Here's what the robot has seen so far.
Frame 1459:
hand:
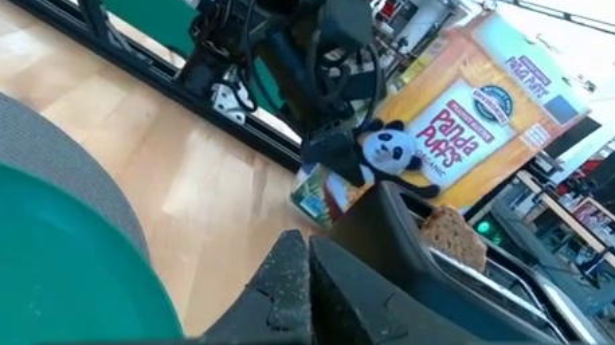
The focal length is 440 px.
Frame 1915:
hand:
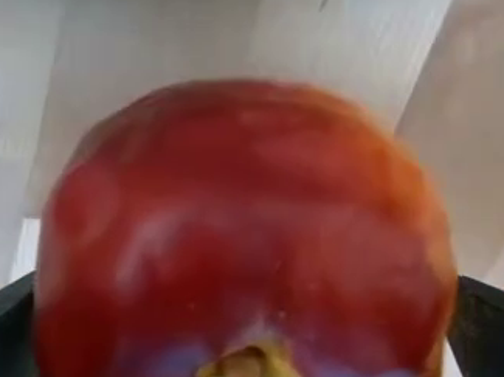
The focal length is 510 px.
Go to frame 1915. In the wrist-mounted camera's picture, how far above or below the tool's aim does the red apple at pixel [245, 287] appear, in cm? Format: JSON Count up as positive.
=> {"up_cm": 2.2}
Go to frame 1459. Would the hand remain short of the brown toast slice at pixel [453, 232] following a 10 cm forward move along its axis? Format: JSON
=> {"estimate": true}
